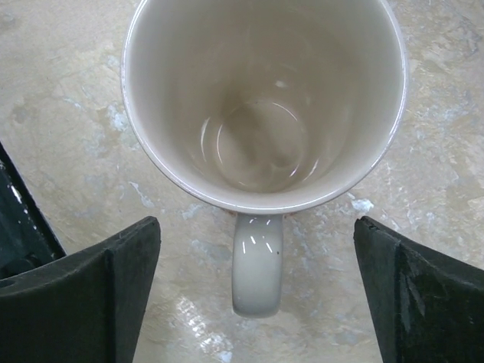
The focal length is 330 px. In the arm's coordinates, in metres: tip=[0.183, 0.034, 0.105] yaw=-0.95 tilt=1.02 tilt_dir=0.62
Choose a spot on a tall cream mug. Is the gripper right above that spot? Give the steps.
Tall cream mug: at (264, 80)
Where the gripper would land: (256, 223)
Offset right in the picture ≈ 0.003 m
Offset up in the picture ≈ 0.087 m
Picture right, in the arm's axes = (cos(yaw), sin(yaw)) = (cos(-0.95), sin(-0.95)) = (0.582, -0.813)
Picture up, in the arm's axes = (-sin(yaw), cos(yaw)) = (0.813, 0.582)
Move = offset right × picture right + offset up × picture up = 0.003 × (0.582, -0.813) + 0.087 × (0.813, 0.582) = (0.072, 0.048) m
Target = tip + move = (0.183, 0.034) + (0.072, 0.048) = (0.255, 0.082) m
Length of the move = √(0.072² + 0.048²) = 0.087 m
Lined up (within 0.02 m)? 0.087 ≥ 0.02, so no
